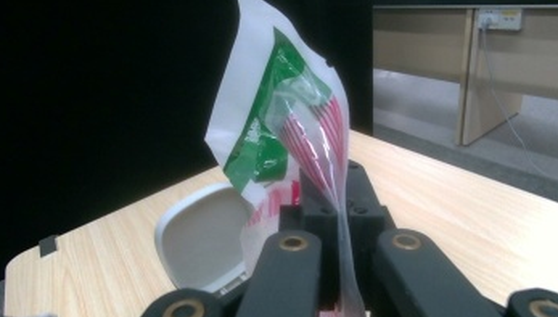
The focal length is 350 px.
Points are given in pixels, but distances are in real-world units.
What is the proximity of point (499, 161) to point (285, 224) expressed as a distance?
1.77 metres

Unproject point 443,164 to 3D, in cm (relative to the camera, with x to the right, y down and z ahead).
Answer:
(25.4, 1.0, 52.8)

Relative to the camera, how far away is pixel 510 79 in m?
1.40

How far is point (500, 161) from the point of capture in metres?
1.54

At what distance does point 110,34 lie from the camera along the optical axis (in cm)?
81.0

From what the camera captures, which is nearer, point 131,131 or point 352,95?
point 131,131

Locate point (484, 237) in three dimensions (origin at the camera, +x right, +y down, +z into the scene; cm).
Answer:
(23.6, 9.0, 38.7)

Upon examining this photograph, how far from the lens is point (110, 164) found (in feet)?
2.97

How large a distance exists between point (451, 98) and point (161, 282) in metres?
2.23

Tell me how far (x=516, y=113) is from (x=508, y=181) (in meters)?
0.68

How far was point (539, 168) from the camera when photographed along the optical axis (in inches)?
57.01

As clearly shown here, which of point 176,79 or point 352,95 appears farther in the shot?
point 352,95

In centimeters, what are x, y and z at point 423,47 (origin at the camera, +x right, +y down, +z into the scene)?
(69.4, -53.2, 164.4)

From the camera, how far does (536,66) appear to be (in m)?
1.31

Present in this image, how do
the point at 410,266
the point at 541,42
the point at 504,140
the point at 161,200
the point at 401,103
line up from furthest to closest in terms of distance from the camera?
1. the point at 401,103
2. the point at 504,140
3. the point at 541,42
4. the point at 161,200
5. the point at 410,266

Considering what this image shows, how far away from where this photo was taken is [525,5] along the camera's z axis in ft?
3.96

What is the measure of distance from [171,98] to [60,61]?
246mm

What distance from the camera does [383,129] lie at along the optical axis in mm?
2010

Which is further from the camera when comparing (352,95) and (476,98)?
(476,98)

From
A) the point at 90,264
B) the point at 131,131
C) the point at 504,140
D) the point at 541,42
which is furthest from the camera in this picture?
the point at 504,140

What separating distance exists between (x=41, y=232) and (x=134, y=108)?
39.3cm

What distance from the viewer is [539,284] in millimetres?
325

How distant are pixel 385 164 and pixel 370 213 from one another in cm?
49.9
